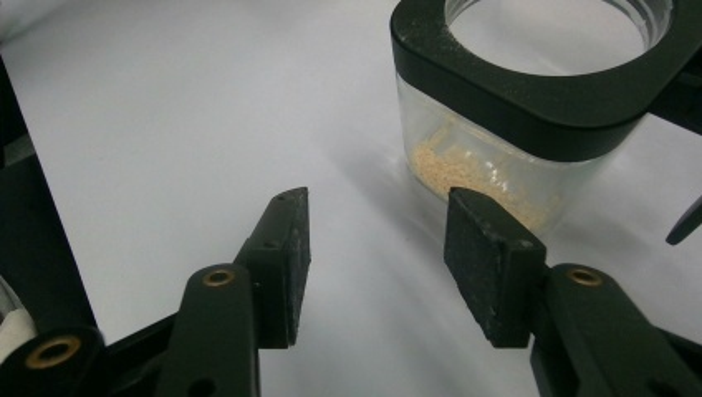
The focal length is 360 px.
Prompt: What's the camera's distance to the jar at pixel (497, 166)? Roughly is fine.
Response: The depth is 17 cm.

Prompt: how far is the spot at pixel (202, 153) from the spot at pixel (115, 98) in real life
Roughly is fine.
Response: I'd say 10 cm.

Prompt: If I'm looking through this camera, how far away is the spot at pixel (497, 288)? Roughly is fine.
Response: Depth: 7 cm.

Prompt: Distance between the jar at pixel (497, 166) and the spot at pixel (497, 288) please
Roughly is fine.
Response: Approximately 11 cm.

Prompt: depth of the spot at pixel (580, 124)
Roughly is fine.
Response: It's roughly 8 cm from the lens.

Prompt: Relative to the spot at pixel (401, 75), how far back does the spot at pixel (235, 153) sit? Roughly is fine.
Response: 9 cm behind.

